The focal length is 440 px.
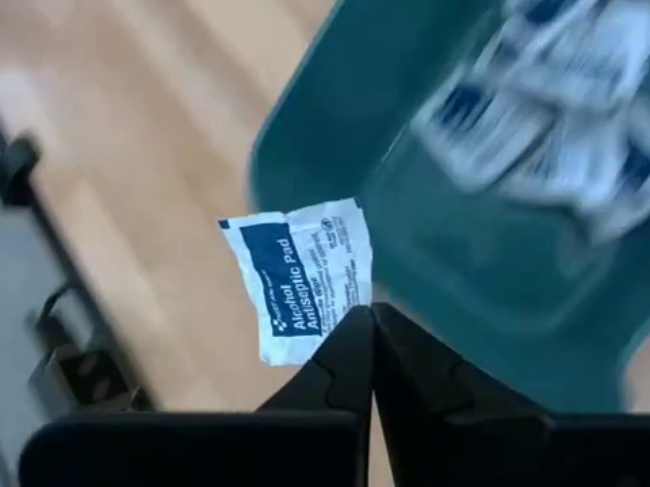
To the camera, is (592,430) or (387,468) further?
(387,468)

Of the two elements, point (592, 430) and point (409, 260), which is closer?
point (592, 430)

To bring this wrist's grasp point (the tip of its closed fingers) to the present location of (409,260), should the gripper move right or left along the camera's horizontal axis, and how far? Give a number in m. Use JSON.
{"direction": "right", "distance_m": 0.029}

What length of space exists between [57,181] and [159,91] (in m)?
0.112

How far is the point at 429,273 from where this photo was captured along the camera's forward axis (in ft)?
0.665

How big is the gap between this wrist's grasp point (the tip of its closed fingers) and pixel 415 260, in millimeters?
102

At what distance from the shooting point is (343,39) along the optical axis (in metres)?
0.155

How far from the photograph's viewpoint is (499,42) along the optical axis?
0.640 feet

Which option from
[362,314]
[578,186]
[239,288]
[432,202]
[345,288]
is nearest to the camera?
[362,314]

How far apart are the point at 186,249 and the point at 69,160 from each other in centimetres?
12.7

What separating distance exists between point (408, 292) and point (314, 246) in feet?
0.278

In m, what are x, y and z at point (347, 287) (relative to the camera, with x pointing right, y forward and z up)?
(0.007, 0.132, -0.013)

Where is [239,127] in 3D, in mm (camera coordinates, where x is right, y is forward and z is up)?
(-50, 254, 67)

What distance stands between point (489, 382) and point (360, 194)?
0.157 metres

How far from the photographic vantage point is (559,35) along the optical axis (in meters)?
0.182

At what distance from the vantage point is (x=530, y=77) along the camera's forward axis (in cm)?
18.4

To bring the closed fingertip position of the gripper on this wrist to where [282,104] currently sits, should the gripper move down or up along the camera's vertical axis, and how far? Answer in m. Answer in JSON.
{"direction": "up", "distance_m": 0.067}

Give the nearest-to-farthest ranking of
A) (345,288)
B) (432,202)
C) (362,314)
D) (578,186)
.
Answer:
1. (362,314)
2. (345,288)
3. (578,186)
4. (432,202)

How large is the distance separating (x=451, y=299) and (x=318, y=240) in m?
0.090

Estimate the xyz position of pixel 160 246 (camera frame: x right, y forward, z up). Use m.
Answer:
(-0.104, 0.277, -0.002)

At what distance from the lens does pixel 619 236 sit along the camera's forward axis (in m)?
0.173

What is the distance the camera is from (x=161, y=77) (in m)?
0.279

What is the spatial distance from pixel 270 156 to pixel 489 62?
11.0 centimetres

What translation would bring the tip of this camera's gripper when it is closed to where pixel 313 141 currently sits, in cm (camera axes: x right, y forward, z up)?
(-1.5, 6.6, 6.0)

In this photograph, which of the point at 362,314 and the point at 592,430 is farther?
the point at 362,314

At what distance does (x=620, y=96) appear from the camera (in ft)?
0.558

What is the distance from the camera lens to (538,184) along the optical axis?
0.181 metres
